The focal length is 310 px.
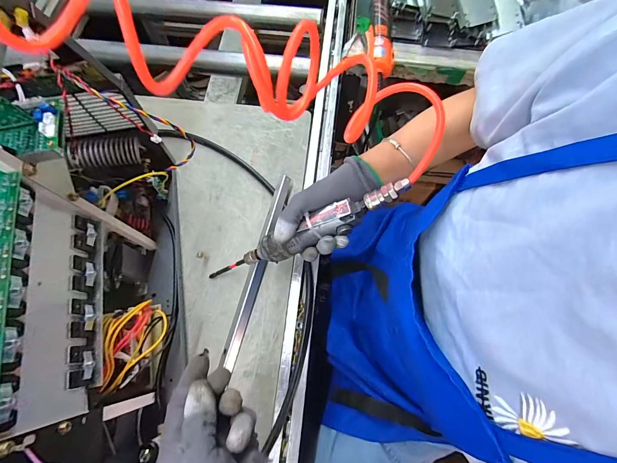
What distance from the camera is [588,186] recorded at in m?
0.171

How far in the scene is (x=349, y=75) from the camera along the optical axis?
63.4 centimetres

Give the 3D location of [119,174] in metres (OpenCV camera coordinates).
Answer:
(-0.306, -0.093, 0.499)

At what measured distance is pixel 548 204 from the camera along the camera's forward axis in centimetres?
18.9

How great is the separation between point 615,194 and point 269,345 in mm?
405

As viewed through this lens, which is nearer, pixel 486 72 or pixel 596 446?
pixel 596 446

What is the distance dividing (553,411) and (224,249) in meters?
0.428

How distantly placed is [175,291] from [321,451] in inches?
13.40

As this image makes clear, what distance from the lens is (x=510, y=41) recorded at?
0.982 ft

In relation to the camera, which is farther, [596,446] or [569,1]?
[569,1]

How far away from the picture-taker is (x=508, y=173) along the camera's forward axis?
22.4cm

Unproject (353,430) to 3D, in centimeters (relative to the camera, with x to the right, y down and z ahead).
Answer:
(7.0, 31.2, 48.2)

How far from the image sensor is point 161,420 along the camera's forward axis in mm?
411

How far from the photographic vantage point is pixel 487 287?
21.6 cm

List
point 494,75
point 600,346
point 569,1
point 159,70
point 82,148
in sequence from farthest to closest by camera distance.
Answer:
point 159,70
point 569,1
point 82,148
point 494,75
point 600,346

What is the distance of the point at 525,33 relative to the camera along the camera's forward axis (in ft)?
0.923

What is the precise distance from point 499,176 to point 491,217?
32mm

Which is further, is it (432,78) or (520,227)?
(432,78)

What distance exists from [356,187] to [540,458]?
0.272 m

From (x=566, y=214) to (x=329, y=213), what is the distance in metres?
0.216

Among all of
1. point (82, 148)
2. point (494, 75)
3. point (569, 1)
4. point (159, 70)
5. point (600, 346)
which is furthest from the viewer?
point (159, 70)

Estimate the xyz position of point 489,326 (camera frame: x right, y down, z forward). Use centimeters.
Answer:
(12.6, 6.6, 21.5)

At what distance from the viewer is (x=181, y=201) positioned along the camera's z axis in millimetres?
525
